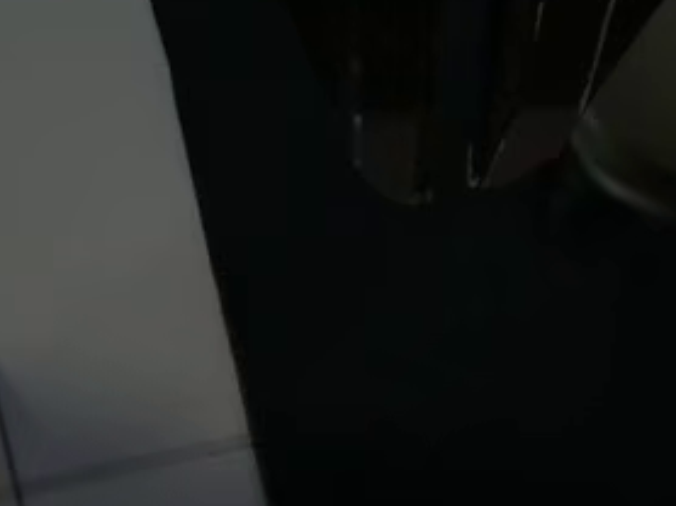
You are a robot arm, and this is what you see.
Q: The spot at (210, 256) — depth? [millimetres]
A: 622 millimetres or so.
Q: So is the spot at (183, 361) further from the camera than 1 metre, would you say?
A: no
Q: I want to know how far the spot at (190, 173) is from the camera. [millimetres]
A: 625 millimetres.
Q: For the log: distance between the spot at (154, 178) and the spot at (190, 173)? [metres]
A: Roughly 0.026 metres in a straight line.
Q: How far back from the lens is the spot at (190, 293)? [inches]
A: Around 24.7 inches.
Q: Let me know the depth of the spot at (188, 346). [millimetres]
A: It's roughly 627 millimetres from the lens.
